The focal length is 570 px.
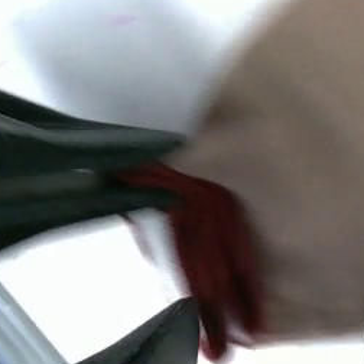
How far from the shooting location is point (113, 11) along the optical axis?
16.3 centimetres

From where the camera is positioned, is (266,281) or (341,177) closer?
(341,177)

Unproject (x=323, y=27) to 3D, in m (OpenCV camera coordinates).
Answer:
(0.030, -0.033, 0.122)

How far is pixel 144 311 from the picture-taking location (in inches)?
9.09

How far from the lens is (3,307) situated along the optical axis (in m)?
0.321

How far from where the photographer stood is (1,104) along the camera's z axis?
159 mm

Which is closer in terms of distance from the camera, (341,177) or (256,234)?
(341,177)

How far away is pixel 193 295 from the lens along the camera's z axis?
6.73 inches

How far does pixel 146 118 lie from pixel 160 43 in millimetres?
25

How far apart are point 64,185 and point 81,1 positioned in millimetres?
60

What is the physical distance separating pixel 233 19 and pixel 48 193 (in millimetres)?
58

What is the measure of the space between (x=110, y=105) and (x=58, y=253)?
93mm

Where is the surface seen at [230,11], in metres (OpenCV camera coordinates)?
(0.012, -0.040, 0.137)

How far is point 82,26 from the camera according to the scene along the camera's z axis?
6.84 inches

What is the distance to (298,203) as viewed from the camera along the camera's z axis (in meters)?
0.147

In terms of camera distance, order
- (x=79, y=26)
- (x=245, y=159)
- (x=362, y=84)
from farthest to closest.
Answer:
1. (x=79, y=26)
2. (x=245, y=159)
3. (x=362, y=84)

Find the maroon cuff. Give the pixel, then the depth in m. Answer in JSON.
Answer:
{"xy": [211, 253], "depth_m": 0.163}

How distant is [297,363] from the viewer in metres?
0.184
